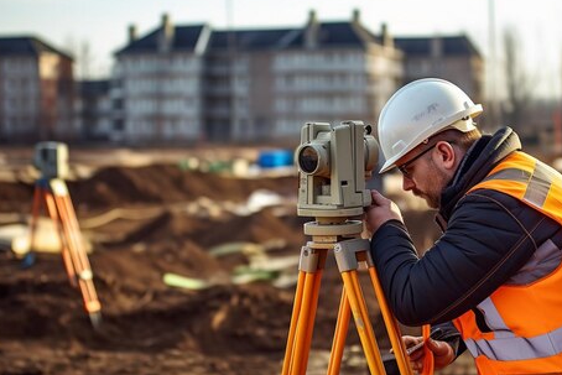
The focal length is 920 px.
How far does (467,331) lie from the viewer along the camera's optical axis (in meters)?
2.82

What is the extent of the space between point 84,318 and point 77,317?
76 millimetres

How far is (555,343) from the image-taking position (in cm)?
255

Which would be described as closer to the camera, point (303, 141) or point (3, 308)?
point (303, 141)

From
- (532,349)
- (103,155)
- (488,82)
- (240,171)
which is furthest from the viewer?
(488,82)

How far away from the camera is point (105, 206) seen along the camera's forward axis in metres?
24.7

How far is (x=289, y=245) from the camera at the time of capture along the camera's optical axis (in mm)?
16417

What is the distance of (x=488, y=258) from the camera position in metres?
2.51

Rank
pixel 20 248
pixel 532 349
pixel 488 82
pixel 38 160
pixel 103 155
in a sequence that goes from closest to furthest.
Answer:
pixel 532 349 → pixel 38 160 → pixel 20 248 → pixel 103 155 → pixel 488 82

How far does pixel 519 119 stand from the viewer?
67.4 m

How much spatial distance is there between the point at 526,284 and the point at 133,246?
13.9 meters

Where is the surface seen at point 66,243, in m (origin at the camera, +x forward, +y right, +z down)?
(9.95, -2.30, 0.60)

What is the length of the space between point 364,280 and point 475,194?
365 inches

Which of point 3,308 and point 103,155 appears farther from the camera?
point 103,155

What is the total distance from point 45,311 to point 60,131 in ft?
231

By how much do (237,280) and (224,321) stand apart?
3047mm

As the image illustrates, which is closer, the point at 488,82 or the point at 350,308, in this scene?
the point at 350,308

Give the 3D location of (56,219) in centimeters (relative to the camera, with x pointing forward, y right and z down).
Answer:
(931, -225, 32)

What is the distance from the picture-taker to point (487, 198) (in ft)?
8.42

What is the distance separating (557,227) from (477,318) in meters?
0.39

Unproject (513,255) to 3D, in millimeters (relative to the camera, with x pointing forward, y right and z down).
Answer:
(2506, 639, 187)

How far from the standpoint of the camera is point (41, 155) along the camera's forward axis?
30.4ft

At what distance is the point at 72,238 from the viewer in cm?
932
